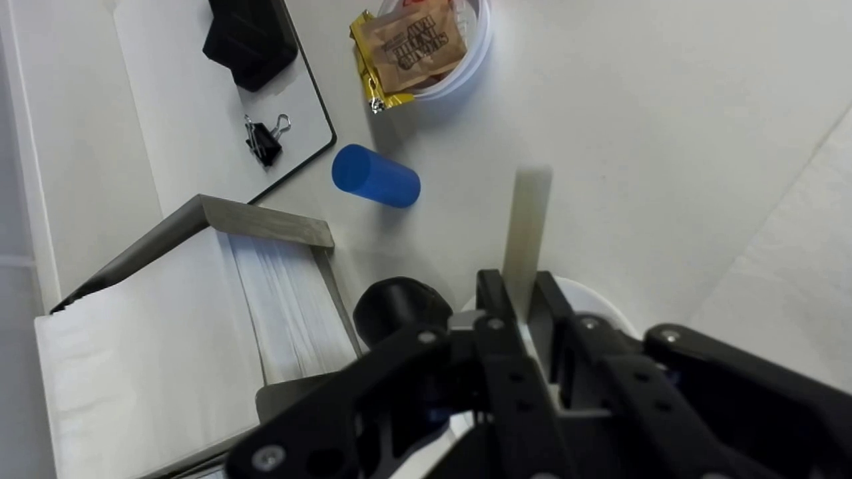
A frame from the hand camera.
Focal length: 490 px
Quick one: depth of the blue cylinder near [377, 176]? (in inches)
11.8 in, roughly.
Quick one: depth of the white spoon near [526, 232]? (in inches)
6.3 in, roughly.
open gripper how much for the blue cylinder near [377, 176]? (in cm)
Probably around 2.9 cm.
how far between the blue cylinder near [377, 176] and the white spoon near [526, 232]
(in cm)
It comes to 15.7 cm.
